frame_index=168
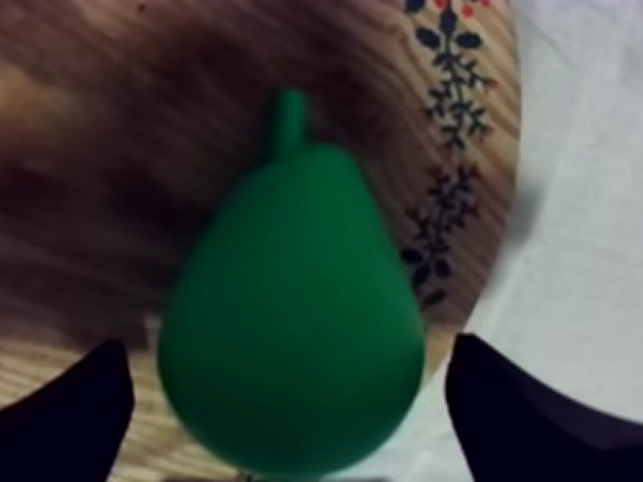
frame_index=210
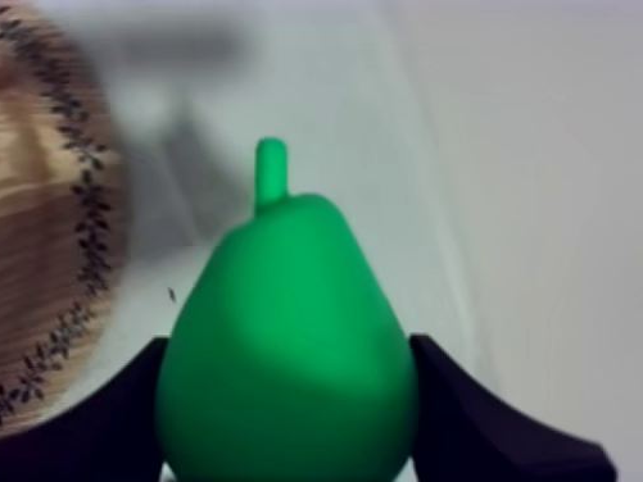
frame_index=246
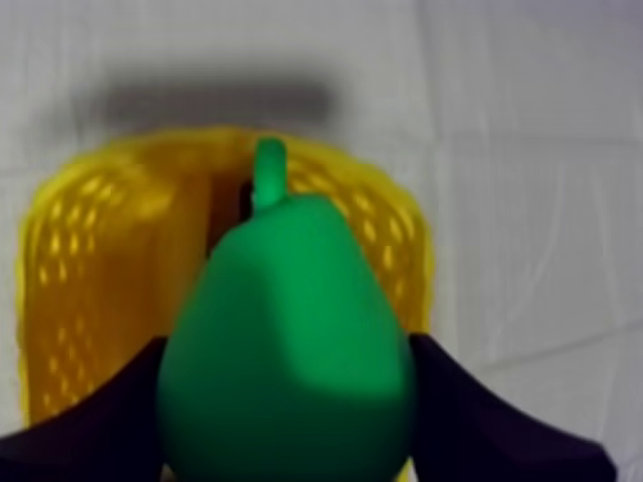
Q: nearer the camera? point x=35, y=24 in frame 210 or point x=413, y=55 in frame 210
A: point x=35, y=24 in frame 210
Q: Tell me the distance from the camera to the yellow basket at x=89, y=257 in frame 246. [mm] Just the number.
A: 220
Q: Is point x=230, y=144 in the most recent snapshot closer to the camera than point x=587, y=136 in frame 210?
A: Yep.
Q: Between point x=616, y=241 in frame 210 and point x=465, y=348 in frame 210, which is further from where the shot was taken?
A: point x=465, y=348 in frame 210
